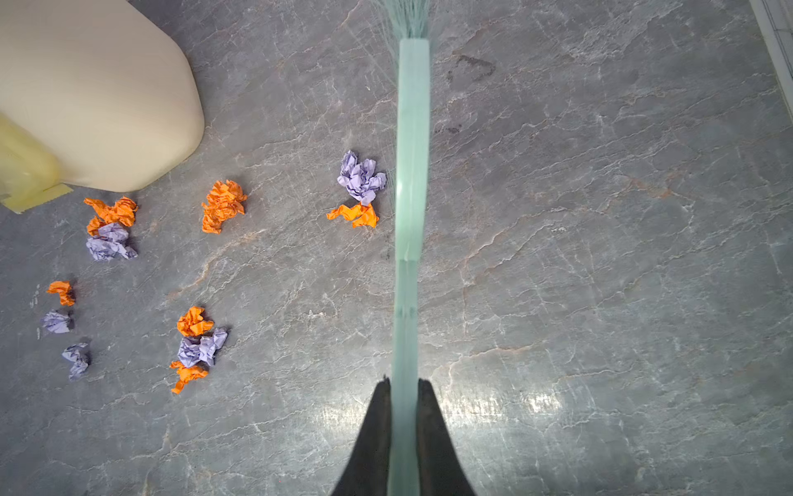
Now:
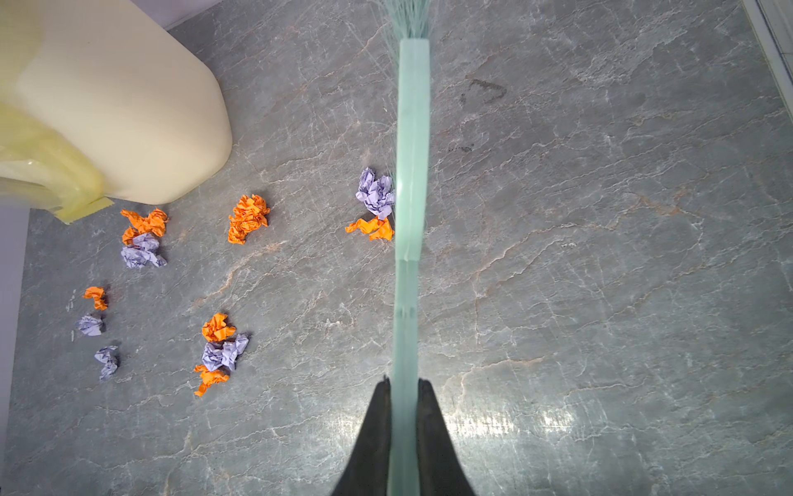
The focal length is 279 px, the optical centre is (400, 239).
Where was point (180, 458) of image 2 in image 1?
[159, 457]
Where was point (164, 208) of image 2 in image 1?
[132, 196]
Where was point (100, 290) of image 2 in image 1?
[66, 285]
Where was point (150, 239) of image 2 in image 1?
[117, 229]
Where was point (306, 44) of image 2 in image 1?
[282, 16]
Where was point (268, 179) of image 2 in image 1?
[244, 163]
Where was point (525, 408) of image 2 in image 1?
[513, 396]
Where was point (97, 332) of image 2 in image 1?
[64, 330]
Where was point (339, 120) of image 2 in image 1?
[319, 100]
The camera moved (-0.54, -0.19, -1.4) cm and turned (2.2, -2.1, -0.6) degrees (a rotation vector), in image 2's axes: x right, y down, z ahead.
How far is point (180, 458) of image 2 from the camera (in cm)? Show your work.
Match in image 1: (159, 457)
Lens distortion: small, but non-square pixels can throw off triangulation
Estimated depth ≈ 36.5 cm
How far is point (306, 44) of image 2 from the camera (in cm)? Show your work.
Match in image 1: (282, 16)
Lens distortion: small, but non-square pixels can throw off triangulation
Estimated depth ≈ 39.7 cm
